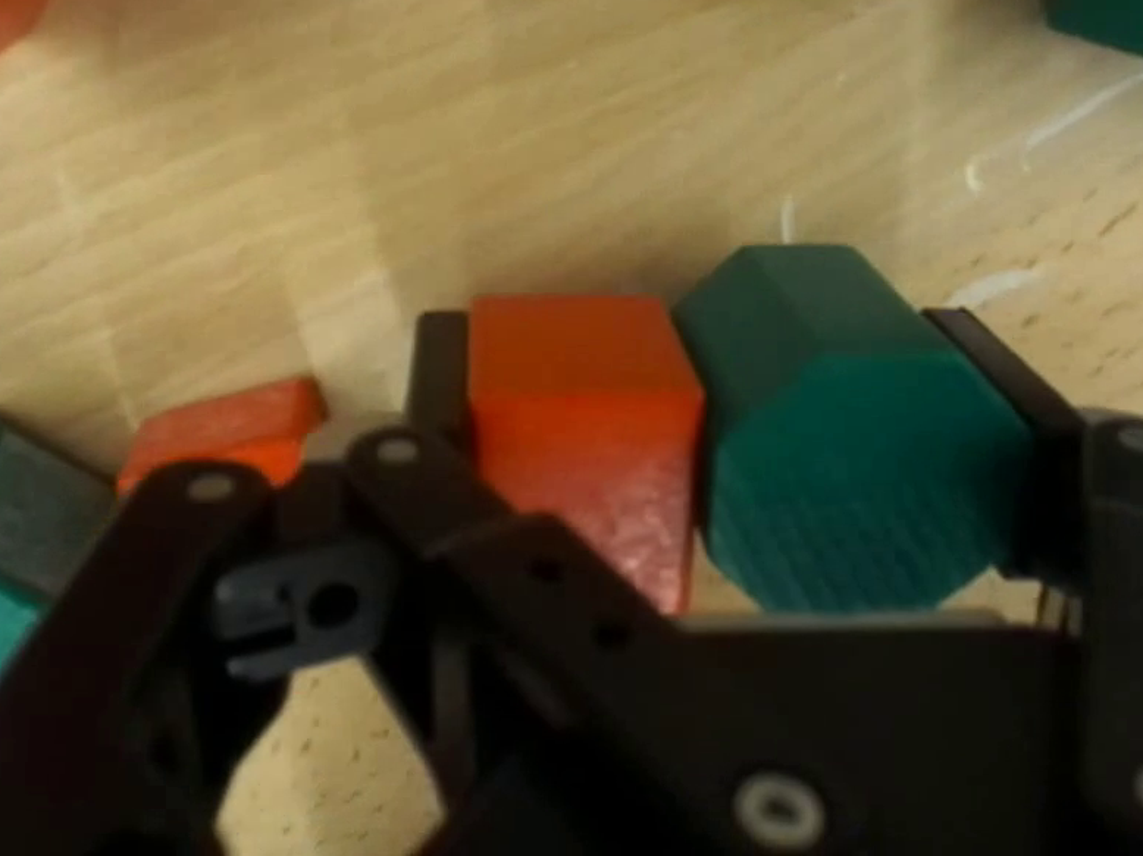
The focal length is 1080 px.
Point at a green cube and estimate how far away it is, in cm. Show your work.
Position in the image: (867, 447)
Edge pixels: (704, 446), (1007, 404)
Size in pixels = √((1007 - 704)² + (446 - 404)²) = 306 px
Actual size ≈ 3.7 cm
Distance from the camera = focal length · actual size / size in pixels = 1080 · 3.7 / 306 = 13.1 cm
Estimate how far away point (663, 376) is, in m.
0.131
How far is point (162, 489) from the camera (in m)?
0.109
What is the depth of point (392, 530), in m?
0.106
